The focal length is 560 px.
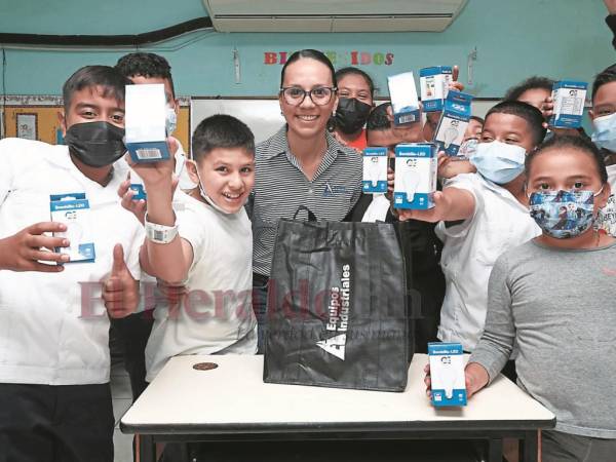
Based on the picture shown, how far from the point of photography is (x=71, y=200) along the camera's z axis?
126 cm

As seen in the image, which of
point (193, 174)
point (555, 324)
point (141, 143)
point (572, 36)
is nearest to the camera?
point (141, 143)

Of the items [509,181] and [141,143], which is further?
[509,181]

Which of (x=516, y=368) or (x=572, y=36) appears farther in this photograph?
(x=572, y=36)

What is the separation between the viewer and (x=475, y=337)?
1.73 metres

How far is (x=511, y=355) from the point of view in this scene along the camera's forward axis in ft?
5.30

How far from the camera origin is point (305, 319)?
4.66 ft

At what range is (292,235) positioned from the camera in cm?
148

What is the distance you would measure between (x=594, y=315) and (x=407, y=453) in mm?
583

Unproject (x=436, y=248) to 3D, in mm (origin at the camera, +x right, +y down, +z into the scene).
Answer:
(472, 66, 2037)

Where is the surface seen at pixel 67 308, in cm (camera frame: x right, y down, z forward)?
(-66, 21, 151)

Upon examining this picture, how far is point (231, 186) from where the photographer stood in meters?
1.70

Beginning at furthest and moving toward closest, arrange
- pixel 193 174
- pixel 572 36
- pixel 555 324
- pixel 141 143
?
pixel 572 36, pixel 193 174, pixel 555 324, pixel 141 143

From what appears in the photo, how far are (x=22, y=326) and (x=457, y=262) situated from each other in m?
1.29

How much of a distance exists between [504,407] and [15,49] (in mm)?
4580

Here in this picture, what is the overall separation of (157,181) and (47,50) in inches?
152

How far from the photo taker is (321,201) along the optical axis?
201 centimetres

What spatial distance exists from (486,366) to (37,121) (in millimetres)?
4155

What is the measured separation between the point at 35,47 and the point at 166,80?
9.07 ft

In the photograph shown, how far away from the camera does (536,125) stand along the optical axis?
6.21 ft

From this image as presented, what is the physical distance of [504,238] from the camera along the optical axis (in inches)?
67.9

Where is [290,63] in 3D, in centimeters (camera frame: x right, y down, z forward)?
(-7, -61, 202)

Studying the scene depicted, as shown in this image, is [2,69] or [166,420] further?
[2,69]
